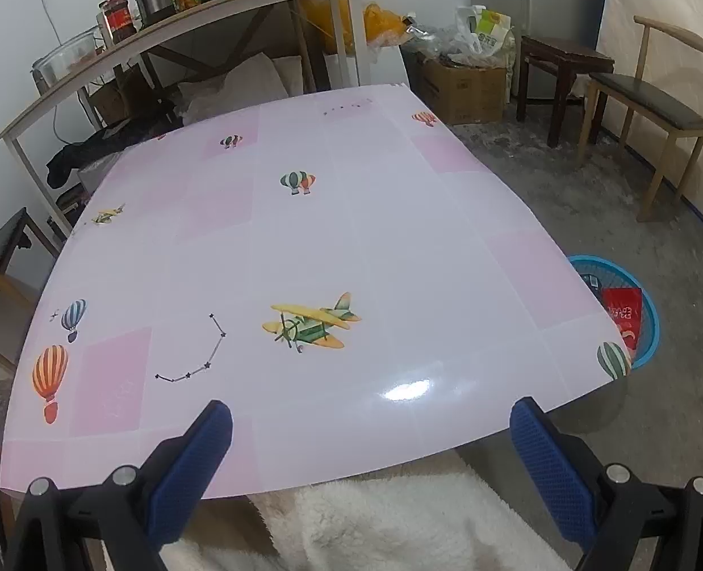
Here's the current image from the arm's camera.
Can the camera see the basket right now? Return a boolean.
true
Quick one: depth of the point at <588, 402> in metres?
0.586
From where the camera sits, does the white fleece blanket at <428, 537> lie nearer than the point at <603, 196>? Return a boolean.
true
